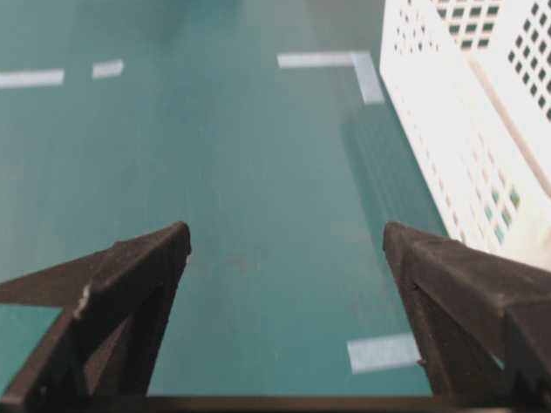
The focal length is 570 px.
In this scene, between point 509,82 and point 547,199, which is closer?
point 547,199

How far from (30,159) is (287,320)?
0.238 meters

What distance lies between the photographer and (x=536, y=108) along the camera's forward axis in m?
0.465

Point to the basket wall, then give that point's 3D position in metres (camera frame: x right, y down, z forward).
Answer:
[448,130], at (0.113, -0.050, 0.371)

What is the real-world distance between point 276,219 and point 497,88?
9.58 inches

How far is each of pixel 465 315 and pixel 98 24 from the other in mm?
535

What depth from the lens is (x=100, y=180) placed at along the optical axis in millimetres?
423

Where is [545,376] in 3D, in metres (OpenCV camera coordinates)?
(0.037, 0.023, 0.077)

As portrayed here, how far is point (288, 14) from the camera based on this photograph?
57.5 centimetres

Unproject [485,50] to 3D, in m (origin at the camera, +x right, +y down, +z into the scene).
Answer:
(0.190, -0.141, 0.517)

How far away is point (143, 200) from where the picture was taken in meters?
0.412

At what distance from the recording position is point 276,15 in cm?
57.3

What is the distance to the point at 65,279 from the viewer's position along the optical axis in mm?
102

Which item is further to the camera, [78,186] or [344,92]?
[344,92]

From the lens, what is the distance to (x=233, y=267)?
0.376 meters

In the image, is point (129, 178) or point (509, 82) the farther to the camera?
point (509, 82)

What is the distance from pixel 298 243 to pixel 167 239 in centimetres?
26.1

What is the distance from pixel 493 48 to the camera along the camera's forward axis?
1.685 ft
